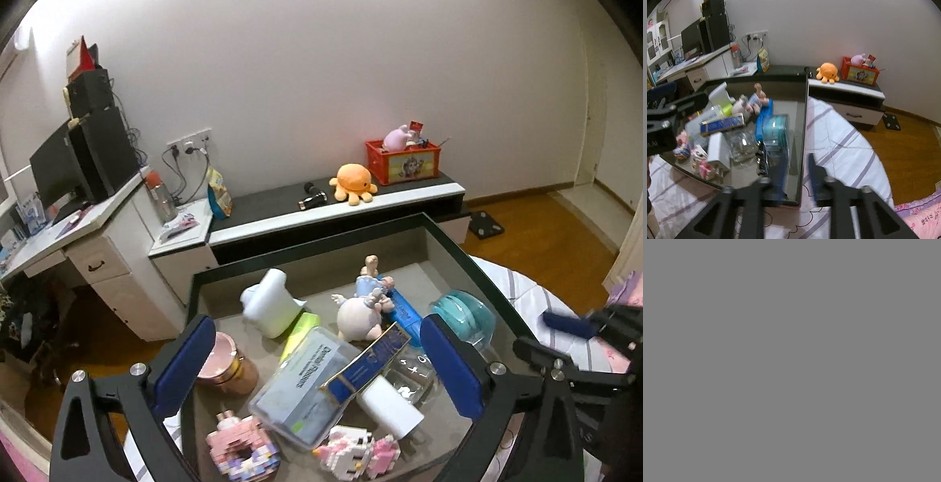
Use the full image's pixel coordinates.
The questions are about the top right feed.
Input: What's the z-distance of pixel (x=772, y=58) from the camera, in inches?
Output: 45.5 in.
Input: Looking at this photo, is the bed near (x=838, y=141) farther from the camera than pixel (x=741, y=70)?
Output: No.
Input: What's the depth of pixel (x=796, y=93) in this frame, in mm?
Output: 264 mm.
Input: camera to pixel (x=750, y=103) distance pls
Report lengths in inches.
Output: 8.5 in.
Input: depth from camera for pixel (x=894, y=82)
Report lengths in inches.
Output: 40.1 in.
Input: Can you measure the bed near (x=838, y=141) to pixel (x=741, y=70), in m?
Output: 1.130 m.
